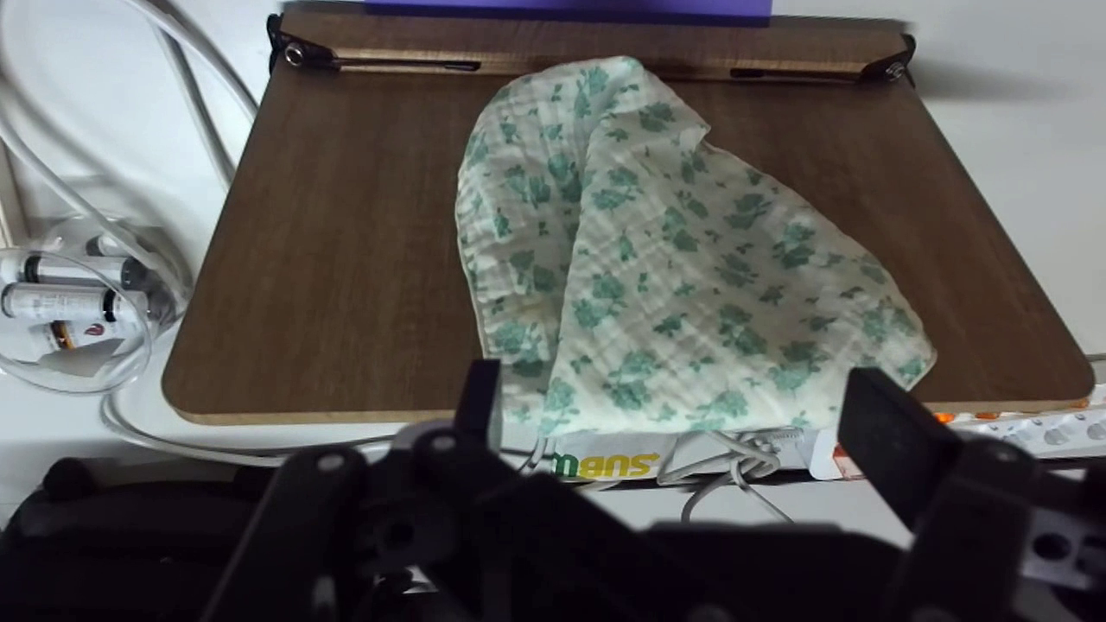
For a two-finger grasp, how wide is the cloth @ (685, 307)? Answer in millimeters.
It measures about 179 millimeters.
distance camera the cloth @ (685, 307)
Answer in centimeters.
The depth is 26.6 centimeters.
